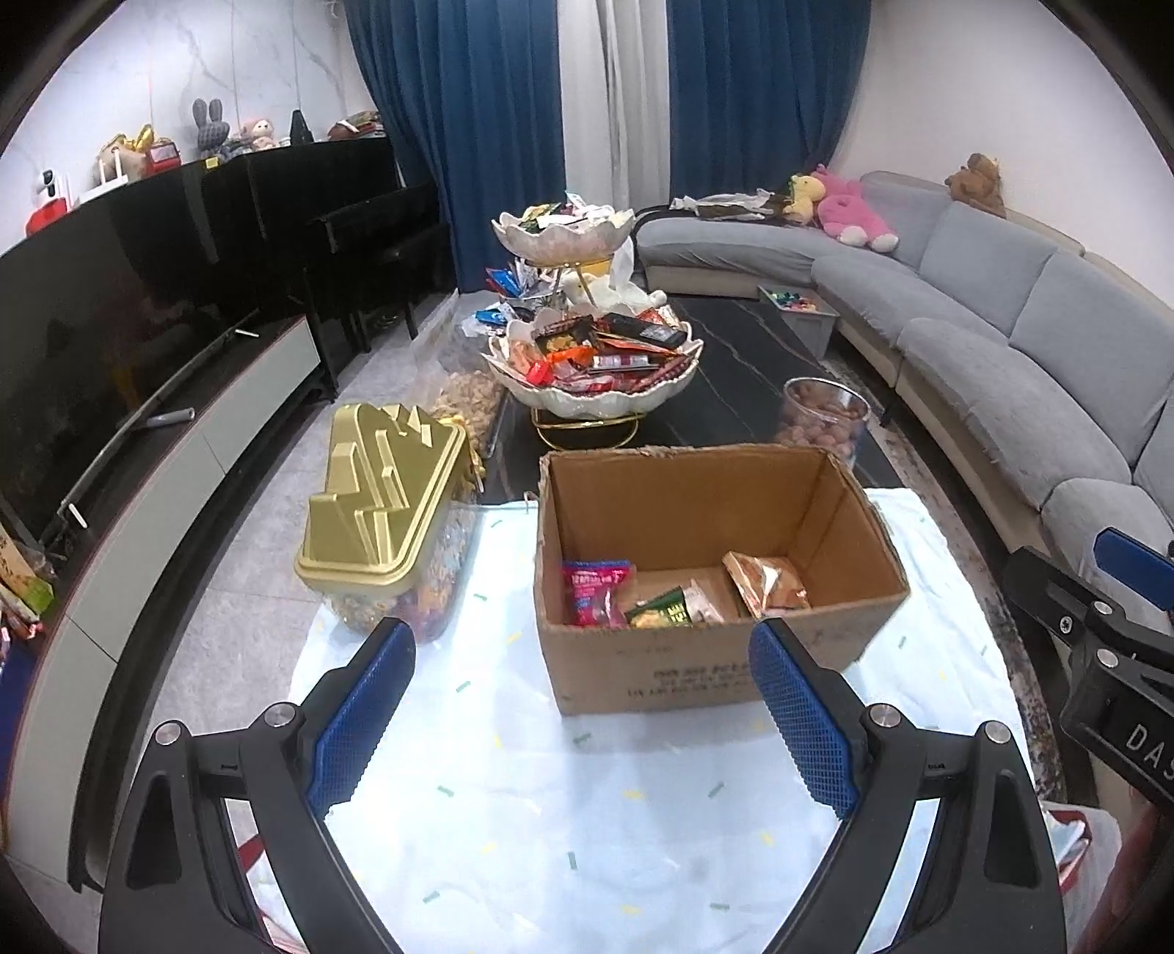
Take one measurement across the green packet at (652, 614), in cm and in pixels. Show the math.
Real span ≈ 5.0 cm
Endpoints: (627, 622), (686, 605)
Span in pixels = √((686 - 627)² + (622 - 605)²) = 61 px
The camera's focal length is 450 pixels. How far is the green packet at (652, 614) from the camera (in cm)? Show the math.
Depth = focal length × real span / span in pixels = 450 × 5.0 / 61 = 36.9 cm
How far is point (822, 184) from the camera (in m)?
1.771
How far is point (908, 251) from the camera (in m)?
1.483
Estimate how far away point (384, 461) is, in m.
0.350
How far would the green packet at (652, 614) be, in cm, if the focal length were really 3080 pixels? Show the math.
Depth = focal length × real span / span in pixels = 3080 × 5.0 / 61 = 252.5 cm
